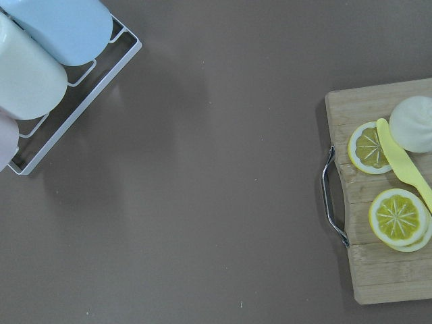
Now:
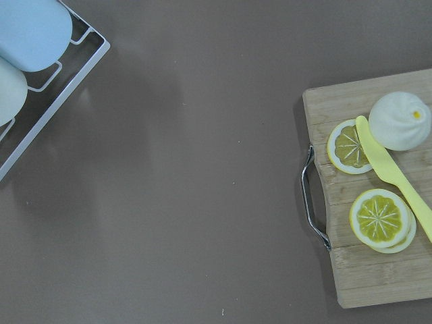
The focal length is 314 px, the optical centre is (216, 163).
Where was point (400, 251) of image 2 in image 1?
[417, 250]
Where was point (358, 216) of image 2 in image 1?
[377, 214]
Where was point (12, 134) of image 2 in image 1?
[44, 127]
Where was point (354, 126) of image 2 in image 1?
[374, 128]
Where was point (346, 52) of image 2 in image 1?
[368, 58]
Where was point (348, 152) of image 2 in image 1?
[368, 153]
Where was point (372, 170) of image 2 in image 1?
[391, 171]
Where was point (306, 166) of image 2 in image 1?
[326, 165]
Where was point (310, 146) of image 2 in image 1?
[332, 146]
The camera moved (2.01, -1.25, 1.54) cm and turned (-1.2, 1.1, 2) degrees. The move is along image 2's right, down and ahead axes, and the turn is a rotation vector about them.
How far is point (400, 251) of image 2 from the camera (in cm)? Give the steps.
Same point in image 1: (417, 250)
Lens distortion: small
Corrected for the turn = (417, 250) rotated by (1.2, -1.1, -2) degrees = (410, 235)
Parallax in y = 235 - 251 = -16 px
Pixels from centre = 235 - 163 = 72 px
Depth = (focal length × move down - pixels from centre × move ahead) / parallax = (314 × (-1.25) - 72 × 1.54) / (-16) = (-392.5 - 110.88) / (-16) = -503.38 / (-16) = 31.5 cm
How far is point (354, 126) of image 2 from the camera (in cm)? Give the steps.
Same point in image 1: (374, 128)
Lens distortion: small
Corrected for the turn = (374, 128) rotated by (1.2, -1.1, -2) degrees = (366, 116)
Parallax in x = 366 - 354 = 12 px
Pixels from centre = 366 - 216 = 150 px
Depth = (focal length × move right - pixels from centre × move ahead) / parallax = (314 × 2.01 - 150 × 1.54) / 12 = (631.14 - 231) / 12 = 400.14 / 12 = 33.3 cm
